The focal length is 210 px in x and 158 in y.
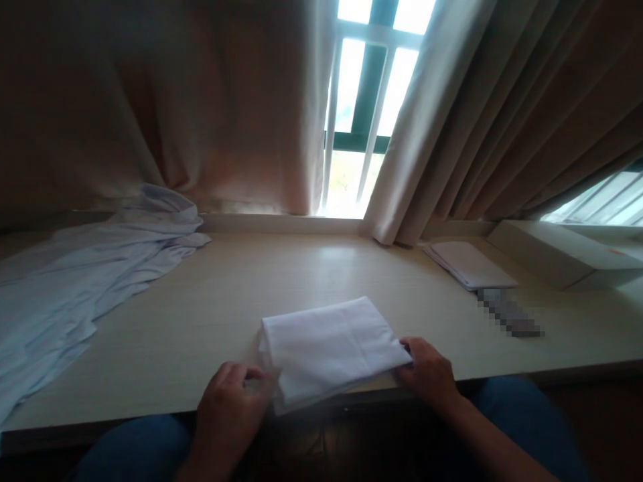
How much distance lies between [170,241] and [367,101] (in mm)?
778

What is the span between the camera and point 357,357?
357mm

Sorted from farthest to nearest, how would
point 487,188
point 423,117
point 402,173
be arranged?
point 487,188, point 402,173, point 423,117

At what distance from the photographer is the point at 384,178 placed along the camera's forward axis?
0.64 m

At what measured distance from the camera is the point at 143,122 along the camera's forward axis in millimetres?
557

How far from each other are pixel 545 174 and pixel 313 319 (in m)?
0.93

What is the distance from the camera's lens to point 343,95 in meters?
1.16

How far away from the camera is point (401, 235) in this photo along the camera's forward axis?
0.71 meters

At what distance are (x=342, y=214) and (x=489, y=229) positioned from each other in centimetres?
63.7

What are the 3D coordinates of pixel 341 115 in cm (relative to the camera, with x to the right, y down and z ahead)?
(11.9, -97.3, 123.6)

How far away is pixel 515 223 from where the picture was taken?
754mm

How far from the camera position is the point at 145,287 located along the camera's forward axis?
54.4 cm

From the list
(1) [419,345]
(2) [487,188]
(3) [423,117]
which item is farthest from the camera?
(2) [487,188]

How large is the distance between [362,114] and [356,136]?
0.07 metres

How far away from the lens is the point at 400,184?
23.64 inches

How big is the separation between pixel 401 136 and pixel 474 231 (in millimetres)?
601

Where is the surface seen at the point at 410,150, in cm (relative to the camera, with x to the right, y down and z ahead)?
(23.6, -31.8, 54.4)

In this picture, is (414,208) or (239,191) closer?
(414,208)

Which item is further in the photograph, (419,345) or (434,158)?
(434,158)

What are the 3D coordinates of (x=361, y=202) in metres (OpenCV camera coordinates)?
(0.157, -0.198, 0.816)

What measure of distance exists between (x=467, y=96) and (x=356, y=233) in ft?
1.80

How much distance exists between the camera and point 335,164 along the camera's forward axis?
0.88 meters

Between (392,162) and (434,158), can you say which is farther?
(392,162)
